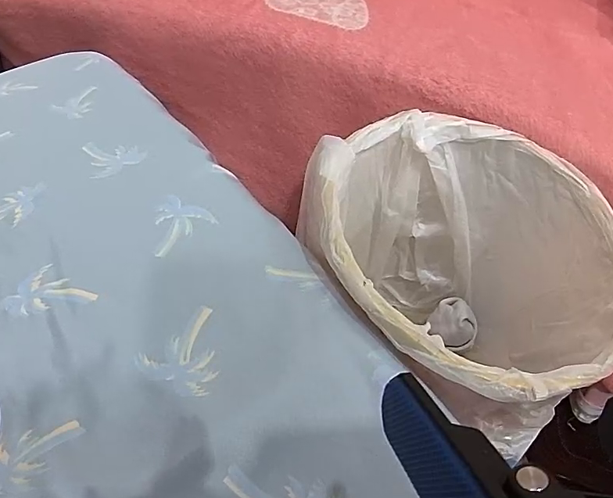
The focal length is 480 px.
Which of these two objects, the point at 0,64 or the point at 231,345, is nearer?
the point at 231,345

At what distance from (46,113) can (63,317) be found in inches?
8.45

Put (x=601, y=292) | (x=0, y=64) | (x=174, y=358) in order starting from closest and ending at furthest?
1. (x=174, y=358)
2. (x=601, y=292)
3. (x=0, y=64)

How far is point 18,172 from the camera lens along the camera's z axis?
0.303 m

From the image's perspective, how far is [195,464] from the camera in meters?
0.195

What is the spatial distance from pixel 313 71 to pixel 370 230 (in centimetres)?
15.2

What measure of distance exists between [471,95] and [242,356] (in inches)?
11.63

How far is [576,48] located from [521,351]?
1.226ft

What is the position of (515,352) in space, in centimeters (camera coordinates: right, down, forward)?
(21.2, 10.0, 44.0)

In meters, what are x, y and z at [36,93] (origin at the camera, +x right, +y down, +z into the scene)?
(-0.242, -0.146, 0.374)

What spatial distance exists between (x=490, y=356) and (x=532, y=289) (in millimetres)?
87

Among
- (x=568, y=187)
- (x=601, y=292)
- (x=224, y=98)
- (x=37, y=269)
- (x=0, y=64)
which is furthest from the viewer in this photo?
(x=0, y=64)

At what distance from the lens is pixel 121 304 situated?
0.245m

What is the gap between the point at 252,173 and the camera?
50.9 cm

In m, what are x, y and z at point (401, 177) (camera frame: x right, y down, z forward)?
(0.082, -0.059, 0.400)

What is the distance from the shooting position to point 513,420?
0.854 ft

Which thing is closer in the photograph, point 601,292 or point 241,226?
point 241,226

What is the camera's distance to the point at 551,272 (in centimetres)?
40.0

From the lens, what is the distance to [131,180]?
0.312m

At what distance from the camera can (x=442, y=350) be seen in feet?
0.768

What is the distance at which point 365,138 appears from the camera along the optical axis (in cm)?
34.8

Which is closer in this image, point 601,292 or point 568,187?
point 601,292

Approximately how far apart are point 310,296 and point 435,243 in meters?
0.237
